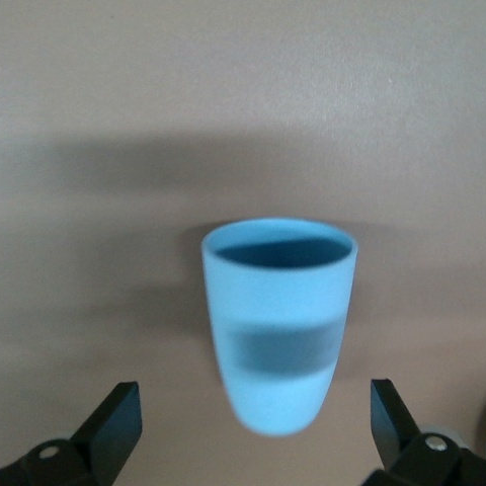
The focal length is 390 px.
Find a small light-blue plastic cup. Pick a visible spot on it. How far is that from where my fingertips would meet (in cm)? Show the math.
Where the fingertips would meet: at (256, 387), depth ≈ 16.4 cm
Small light-blue plastic cup: at (277, 272), depth ≈ 18.3 cm
Ahead = object depth - fingertip depth = 18.3 - 16.4 = 1.9 cm
Right of the fingertips ≈ 0.9 cm
Down from the fingertips ≈ -4.7 cm
Distance = √(ahead² + right² + down²) = √(1.9² + 0.9² + (-4.7)²) = 5.1 cm
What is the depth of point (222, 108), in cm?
21.4
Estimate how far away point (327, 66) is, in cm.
21.0
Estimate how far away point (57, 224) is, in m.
0.229
